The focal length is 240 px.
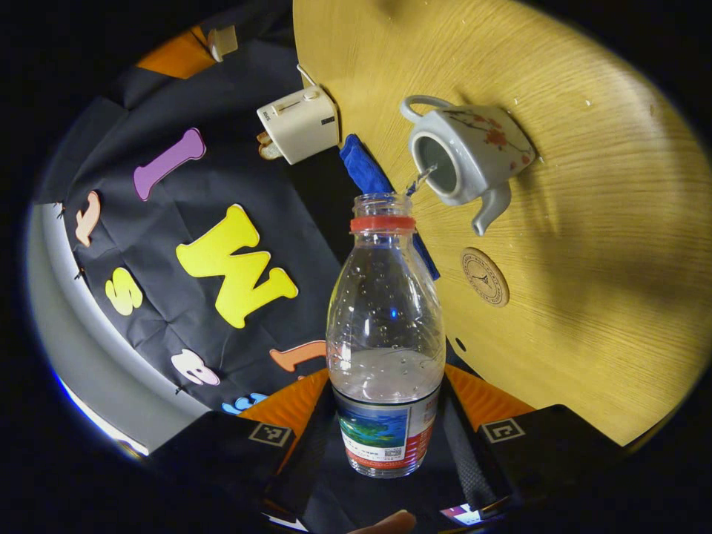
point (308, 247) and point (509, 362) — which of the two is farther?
point (308, 247)

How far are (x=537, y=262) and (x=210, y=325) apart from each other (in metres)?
0.864

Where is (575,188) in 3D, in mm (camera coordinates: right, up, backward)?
(126, 55, -85)

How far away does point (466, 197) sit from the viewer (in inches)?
4.28

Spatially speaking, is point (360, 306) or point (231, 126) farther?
point (231, 126)

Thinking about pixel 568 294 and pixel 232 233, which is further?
pixel 232 233

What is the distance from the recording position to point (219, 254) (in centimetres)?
60.2

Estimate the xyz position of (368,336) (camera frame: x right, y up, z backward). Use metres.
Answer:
(0.004, -0.032, -0.093)

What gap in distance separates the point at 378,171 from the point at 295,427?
465 mm

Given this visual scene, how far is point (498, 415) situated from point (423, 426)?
4.3 cm

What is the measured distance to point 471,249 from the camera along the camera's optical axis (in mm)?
266

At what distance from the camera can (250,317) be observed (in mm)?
659

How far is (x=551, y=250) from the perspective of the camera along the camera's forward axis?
13.4 cm

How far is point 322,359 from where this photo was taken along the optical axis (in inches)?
27.39

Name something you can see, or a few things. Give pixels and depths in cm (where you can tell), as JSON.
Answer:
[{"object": "orange neck ring", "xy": [383, 225]}, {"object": "round brown coaster", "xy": [484, 277], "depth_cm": 26.2}, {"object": "pale wooden tabletop", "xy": [583, 282], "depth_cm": 11.0}]

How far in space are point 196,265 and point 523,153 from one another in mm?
787

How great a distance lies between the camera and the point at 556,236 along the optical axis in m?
0.122

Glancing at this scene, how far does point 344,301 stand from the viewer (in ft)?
0.328
